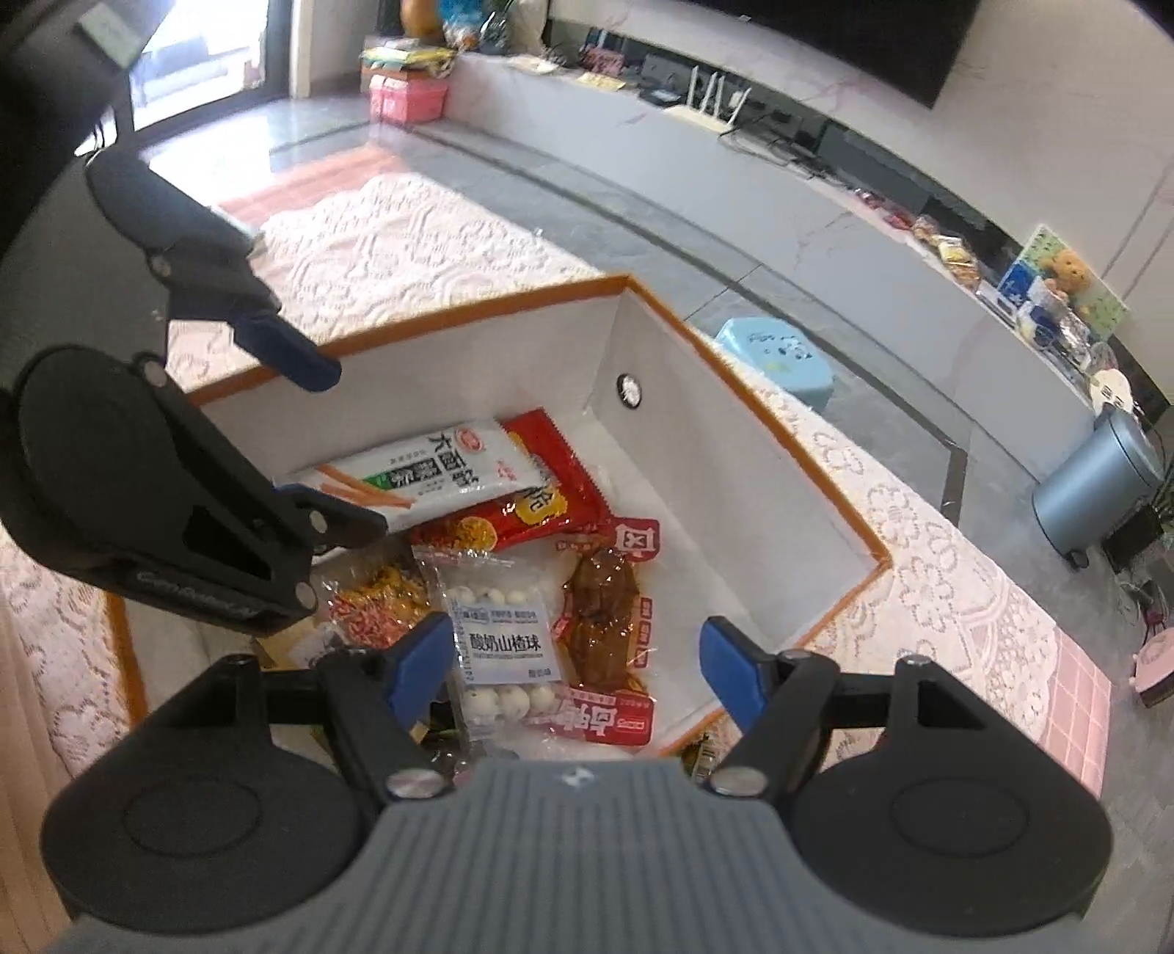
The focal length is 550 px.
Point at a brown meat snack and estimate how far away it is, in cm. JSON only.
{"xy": [601, 584], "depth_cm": 30.1}
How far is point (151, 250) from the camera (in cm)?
10.8
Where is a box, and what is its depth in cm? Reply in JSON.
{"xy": [764, 544], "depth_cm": 29.2}
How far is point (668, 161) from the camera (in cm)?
145.1
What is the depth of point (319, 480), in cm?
26.9
